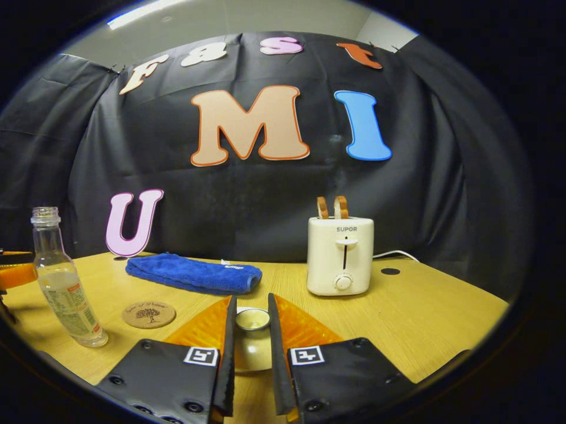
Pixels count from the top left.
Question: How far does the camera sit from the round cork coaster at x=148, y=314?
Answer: 8.3 in

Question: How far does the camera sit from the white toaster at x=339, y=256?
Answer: 14.1 in

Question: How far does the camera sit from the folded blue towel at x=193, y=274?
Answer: 14.5 in

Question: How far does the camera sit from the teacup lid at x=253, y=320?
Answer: 4.2 in

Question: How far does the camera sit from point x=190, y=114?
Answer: 22.3 in

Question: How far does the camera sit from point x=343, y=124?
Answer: 23.5 in

